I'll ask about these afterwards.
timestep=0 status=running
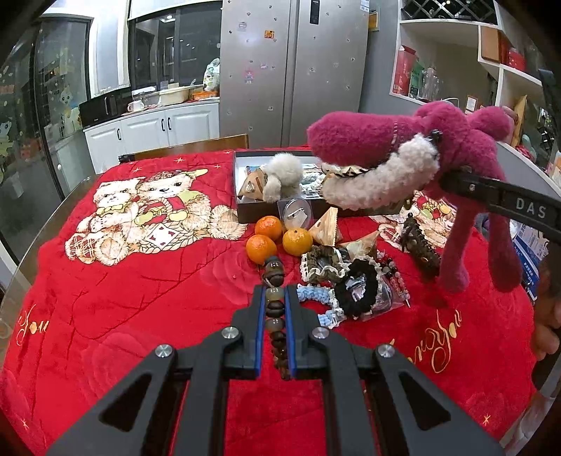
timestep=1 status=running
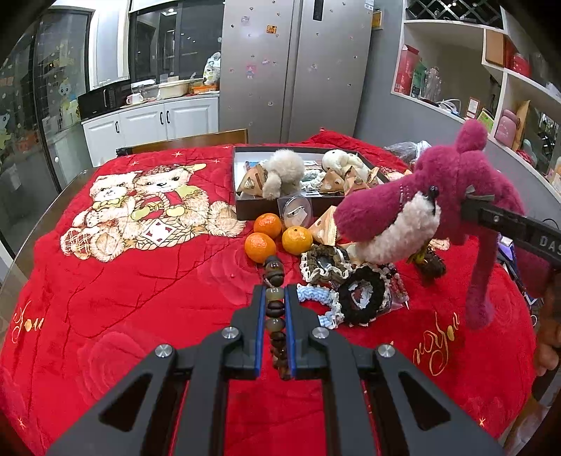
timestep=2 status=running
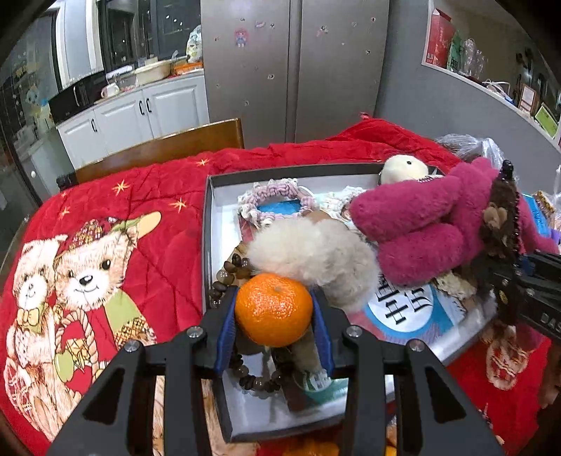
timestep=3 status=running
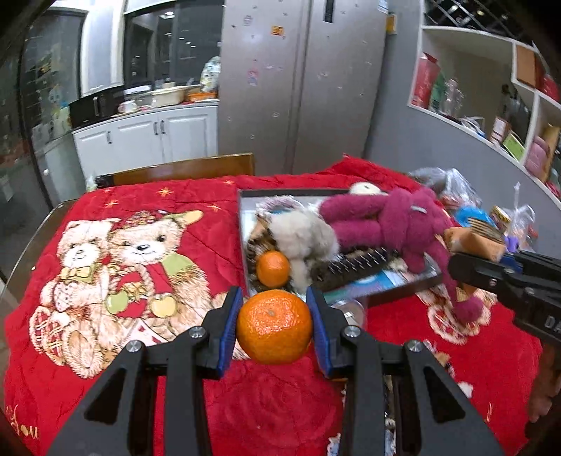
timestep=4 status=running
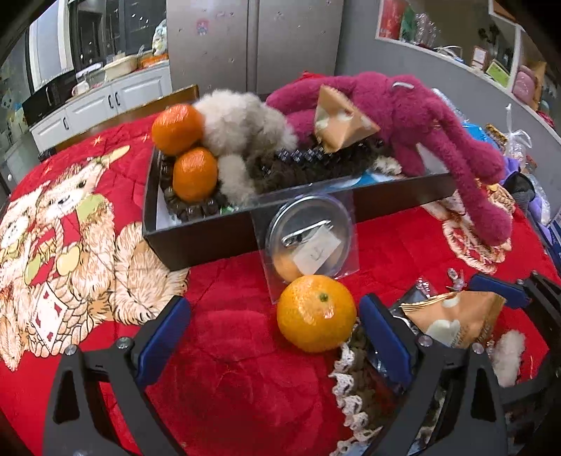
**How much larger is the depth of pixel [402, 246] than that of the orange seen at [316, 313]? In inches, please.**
2.3 in

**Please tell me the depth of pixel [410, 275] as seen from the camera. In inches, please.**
5.1 in

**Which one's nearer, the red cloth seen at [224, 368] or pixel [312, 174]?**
The red cloth seen at [224, 368]

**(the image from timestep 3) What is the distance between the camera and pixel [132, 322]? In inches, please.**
7.3 in

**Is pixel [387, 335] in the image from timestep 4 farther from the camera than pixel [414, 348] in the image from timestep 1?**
No

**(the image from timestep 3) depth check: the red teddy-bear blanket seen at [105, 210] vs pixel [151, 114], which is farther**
Pixel [151, 114]

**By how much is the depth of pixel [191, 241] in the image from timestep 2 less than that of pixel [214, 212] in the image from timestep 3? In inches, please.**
6.0 in

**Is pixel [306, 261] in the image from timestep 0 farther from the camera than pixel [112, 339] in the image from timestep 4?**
Yes

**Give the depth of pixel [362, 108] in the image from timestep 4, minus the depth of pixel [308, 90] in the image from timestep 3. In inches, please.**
-30.8 in

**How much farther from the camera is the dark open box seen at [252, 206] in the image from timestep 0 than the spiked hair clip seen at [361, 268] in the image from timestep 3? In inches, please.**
2.6 in

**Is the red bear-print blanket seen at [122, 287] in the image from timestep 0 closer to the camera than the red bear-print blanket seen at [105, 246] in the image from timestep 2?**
No

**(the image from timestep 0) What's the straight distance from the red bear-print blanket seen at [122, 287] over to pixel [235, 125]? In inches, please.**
47.6 in

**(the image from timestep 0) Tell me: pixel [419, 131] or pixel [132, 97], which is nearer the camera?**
Pixel [419, 131]

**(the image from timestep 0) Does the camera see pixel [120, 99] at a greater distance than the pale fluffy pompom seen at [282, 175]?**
Yes

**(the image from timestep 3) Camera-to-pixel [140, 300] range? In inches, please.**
8.2 in

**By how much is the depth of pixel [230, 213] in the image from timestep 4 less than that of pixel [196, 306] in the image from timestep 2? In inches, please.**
1.9 in

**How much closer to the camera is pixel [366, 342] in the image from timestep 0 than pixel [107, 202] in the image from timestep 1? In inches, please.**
5.4 in

